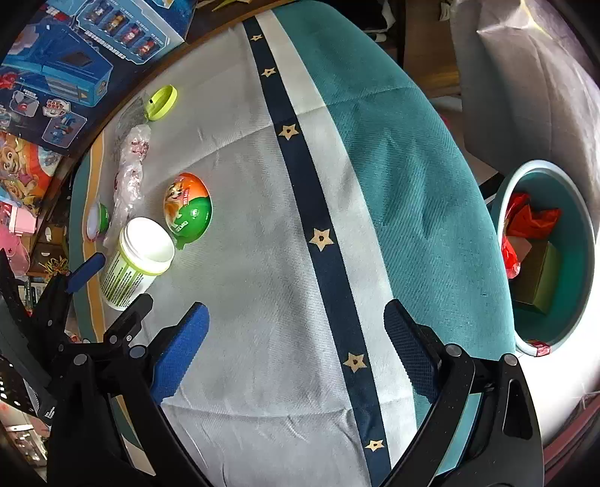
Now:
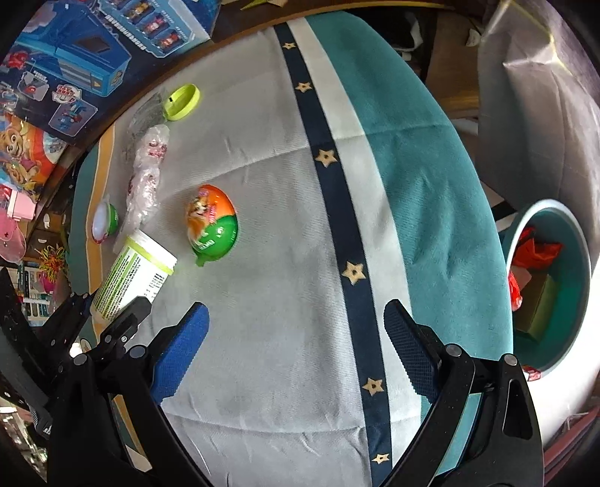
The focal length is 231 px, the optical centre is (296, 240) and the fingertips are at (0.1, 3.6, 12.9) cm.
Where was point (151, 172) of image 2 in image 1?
[133, 167]
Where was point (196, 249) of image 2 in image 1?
[174, 232]
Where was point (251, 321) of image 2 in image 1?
[227, 298]
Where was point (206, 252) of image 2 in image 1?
[183, 234]
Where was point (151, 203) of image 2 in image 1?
[135, 197]
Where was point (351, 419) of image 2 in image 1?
[336, 399]
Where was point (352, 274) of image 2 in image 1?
[319, 241]
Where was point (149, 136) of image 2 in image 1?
[131, 135]
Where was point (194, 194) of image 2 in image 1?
[171, 182]
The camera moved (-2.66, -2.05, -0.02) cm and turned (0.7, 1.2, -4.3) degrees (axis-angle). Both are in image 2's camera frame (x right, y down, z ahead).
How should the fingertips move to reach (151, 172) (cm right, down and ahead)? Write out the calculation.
In image 1: (133, 167)
Lens distortion: too large to triangulate
Depth ≈ 19.5 cm
Right of the camera ≈ -14.9 cm
Down from the camera ≈ -7.0 cm
Offset = (right, down, depth) - fingertips = (-14.9, -7.0, 19.5) - (0.1, 3.6, 12.9) = (-15.0, -10.6, 6.6) cm
If I closed now, would that point be between the fingertips? no
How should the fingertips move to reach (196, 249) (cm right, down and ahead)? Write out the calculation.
In image 1: (174, 232)
Lens distortion: too large to triangulate
Depth ≈ 17.9 cm
Right of the camera ≈ -8.3 cm
Down from the camera ≈ 0.7 cm
Offset = (right, down, depth) - fingertips = (-8.3, 0.7, 17.9) - (0.1, 3.6, 12.9) = (-8.4, -2.9, 5.0) cm
If I closed now, would that point be between the fingertips? no
